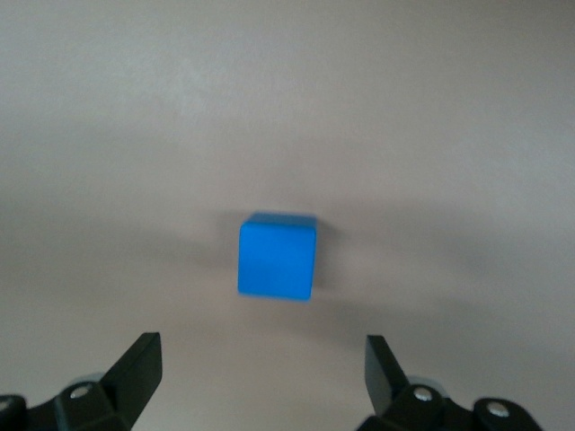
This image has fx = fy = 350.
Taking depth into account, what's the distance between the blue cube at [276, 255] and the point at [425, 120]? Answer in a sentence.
The vector from the blue cube at [276, 255] to the point at [425, 120] has a length of 141 millimetres.
